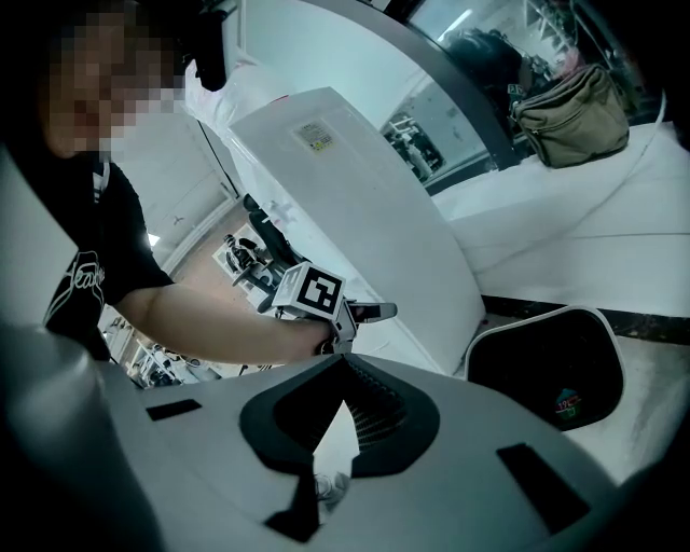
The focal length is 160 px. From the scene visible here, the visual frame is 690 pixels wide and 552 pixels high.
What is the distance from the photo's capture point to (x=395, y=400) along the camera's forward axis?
0.197 ft

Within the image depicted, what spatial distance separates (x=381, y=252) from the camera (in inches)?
12.01

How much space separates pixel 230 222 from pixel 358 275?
4057mm

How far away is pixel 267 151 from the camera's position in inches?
8.98

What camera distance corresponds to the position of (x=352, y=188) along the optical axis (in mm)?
282

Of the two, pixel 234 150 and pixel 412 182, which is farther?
pixel 412 182

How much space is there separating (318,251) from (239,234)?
11.660 feet

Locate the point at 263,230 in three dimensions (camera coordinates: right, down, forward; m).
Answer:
(-0.615, -0.321, 1.148)

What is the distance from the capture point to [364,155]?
290 millimetres

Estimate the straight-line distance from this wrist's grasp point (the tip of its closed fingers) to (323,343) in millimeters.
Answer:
114

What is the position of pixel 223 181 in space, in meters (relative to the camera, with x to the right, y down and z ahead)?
(-2.463, -1.854, 2.624)

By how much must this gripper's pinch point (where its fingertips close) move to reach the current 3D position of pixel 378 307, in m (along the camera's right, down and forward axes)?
(0.065, 0.007, 0.162)

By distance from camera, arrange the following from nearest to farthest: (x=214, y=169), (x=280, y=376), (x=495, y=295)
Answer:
(x=280, y=376) < (x=495, y=295) < (x=214, y=169)

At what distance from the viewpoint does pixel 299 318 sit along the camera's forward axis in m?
0.218

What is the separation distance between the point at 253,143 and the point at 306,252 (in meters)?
0.353

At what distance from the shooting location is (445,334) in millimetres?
383

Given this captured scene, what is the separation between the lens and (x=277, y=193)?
0.882ft

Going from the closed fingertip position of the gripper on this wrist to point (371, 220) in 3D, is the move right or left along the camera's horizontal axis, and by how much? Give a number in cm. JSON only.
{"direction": "right", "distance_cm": 5.8}

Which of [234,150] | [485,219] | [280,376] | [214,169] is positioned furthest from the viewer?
[214,169]

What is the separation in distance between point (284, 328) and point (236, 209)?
4162 mm

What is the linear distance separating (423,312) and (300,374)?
342mm

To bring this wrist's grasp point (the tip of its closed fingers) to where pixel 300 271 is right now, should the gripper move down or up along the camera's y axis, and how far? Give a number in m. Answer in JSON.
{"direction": "up", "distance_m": 0.055}

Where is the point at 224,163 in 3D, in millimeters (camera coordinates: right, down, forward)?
(-2055, -1876, 2112)

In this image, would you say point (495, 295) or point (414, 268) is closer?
point (414, 268)

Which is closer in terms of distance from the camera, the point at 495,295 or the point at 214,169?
the point at 495,295

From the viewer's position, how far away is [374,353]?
29.17 inches

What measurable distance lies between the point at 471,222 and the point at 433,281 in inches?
6.95
